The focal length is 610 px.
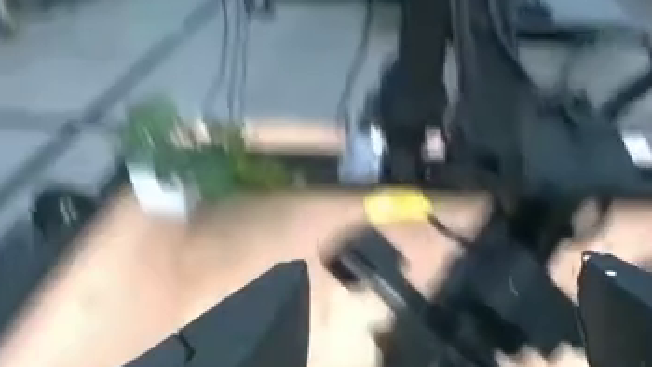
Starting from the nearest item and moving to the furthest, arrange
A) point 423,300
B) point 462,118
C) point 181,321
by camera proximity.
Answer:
1. point 423,300
2. point 462,118
3. point 181,321

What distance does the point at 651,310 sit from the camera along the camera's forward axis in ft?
0.254

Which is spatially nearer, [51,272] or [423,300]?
[423,300]

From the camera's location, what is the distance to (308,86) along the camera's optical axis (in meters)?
3.023

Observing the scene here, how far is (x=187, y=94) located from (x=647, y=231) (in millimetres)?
2698

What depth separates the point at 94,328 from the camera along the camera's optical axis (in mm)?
596

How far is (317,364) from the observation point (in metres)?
0.544

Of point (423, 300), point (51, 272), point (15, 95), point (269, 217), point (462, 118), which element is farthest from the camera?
point (15, 95)

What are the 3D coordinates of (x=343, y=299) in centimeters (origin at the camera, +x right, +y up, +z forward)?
(1.9, -11.5, 61.1)

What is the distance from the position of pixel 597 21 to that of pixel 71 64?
3.120 metres

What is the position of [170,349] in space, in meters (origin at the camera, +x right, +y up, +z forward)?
(-0.018, -0.020, 0.074)

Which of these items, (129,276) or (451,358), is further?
(129,276)

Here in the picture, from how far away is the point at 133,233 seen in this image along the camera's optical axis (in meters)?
0.720

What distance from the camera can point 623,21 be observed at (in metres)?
1.144

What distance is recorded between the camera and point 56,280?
0.656 meters

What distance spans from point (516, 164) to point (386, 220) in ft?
1.281

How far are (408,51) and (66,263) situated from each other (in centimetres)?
43.7

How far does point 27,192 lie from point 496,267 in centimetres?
239.9

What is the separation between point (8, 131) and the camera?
285.7cm

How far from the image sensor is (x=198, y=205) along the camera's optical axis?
760 mm

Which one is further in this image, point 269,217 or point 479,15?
point 269,217

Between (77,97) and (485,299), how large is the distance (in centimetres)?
313.7

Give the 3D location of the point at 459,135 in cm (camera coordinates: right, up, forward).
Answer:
(9.3, 3.4, 41.3)
